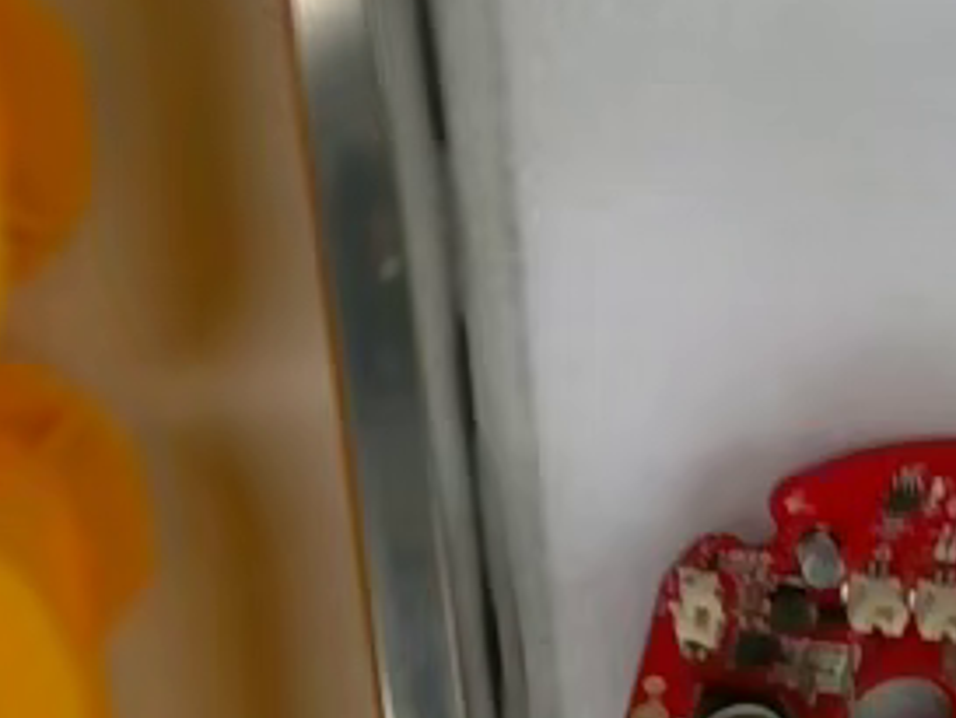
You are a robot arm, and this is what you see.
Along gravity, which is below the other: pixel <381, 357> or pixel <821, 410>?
Pixel <821, 410>.
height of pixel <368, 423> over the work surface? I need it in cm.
Approx. 2.8 cm.
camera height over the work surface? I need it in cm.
Approx. 20.8 cm.
